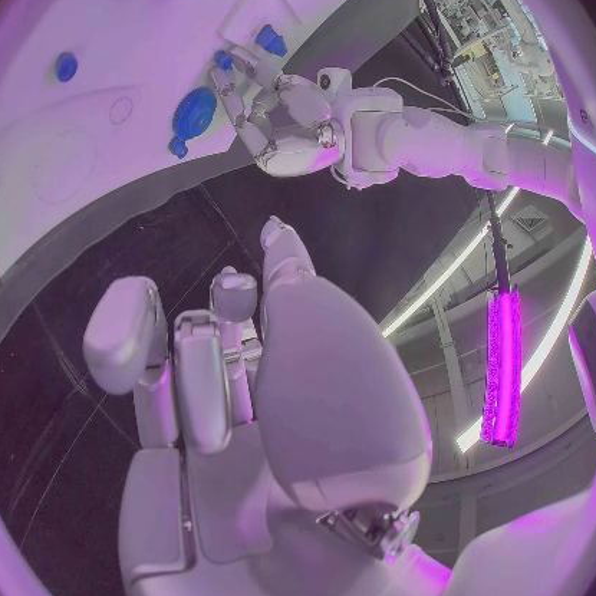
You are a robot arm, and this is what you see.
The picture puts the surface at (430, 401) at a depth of 2.062 m.
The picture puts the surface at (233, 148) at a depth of 0.375 m.
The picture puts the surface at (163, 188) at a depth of 0.257 m.
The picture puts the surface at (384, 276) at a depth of 1.044 m.
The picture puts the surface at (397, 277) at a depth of 1.051 m.
